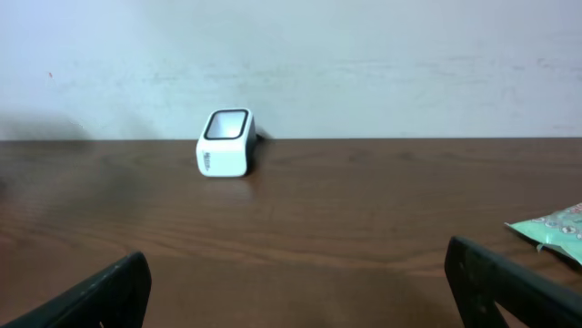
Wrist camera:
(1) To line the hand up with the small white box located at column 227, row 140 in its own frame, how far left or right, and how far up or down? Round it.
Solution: 11 centimeters to the left and 10 centimeters down
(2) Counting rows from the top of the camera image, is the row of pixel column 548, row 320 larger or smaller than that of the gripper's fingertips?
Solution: larger
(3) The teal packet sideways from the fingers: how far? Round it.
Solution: 28 centimeters to the right
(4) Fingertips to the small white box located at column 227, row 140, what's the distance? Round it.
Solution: 42 centimeters
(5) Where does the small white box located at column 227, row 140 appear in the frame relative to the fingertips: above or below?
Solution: above
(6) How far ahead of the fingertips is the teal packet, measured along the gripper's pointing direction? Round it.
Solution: 18 centimeters
